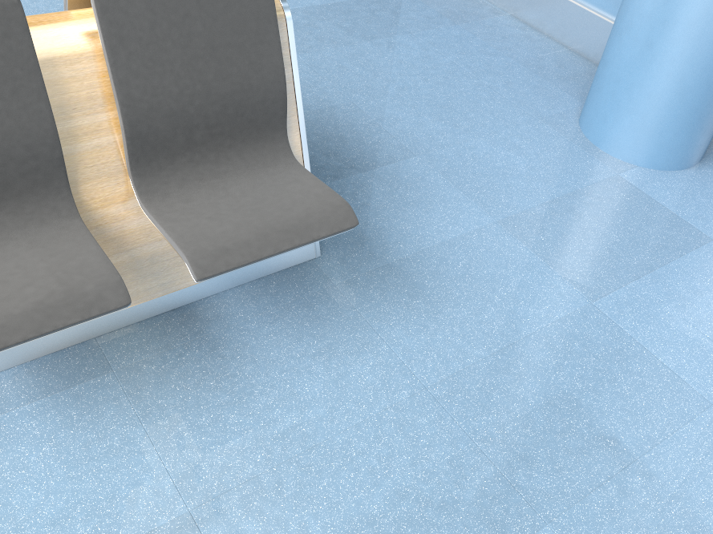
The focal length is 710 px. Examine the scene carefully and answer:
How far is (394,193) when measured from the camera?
9.09 ft

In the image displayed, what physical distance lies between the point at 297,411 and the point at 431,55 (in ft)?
7.81

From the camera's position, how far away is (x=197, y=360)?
2.06 metres

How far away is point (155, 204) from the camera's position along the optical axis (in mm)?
1950

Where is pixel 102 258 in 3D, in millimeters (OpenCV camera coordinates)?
(-618, -21, 1745)

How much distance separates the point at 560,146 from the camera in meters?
3.18

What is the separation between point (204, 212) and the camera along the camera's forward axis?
6.33ft

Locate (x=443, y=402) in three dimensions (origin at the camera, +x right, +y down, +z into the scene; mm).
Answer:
(251, 390, 2042)

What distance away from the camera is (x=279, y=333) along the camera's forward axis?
217 centimetres

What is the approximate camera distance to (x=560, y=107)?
136 inches

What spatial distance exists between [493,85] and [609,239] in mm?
1199

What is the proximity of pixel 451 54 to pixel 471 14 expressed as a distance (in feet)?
2.02

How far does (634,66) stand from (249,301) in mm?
1893

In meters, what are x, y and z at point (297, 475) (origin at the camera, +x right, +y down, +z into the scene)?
(-0.15, 0.53, 1.82)

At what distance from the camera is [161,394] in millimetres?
1959

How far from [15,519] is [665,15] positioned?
2.76 meters

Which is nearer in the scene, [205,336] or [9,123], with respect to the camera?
[9,123]

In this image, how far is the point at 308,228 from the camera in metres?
1.92

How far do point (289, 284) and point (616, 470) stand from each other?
1.13 meters

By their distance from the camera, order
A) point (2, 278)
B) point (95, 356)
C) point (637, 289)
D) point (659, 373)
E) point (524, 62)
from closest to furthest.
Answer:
point (2, 278)
point (95, 356)
point (659, 373)
point (637, 289)
point (524, 62)

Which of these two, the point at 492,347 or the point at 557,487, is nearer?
the point at 557,487

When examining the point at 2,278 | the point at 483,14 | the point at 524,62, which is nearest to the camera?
the point at 2,278
